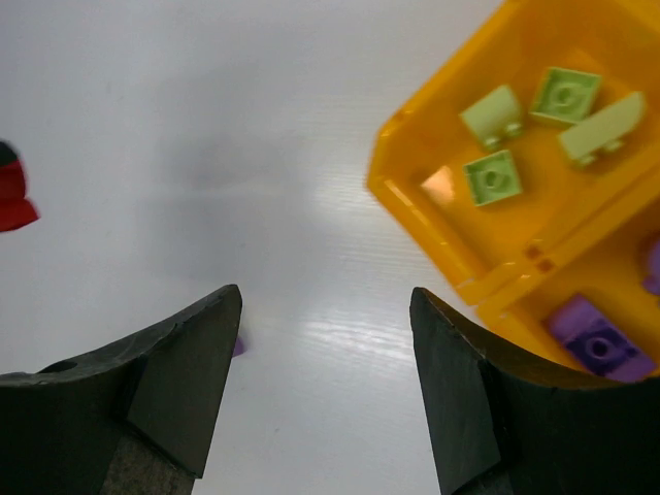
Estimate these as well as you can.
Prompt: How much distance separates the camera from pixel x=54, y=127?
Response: 532 millimetres

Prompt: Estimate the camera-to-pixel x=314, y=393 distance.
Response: 362 millimetres

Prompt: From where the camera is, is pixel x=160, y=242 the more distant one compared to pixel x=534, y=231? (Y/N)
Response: Y

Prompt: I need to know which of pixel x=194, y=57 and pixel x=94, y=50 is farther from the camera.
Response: Pixel x=94, y=50

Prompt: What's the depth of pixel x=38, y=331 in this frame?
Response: 552 millimetres

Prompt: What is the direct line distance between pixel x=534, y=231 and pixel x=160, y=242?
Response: 371 millimetres

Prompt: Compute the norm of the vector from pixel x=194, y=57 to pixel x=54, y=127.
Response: 255 millimetres

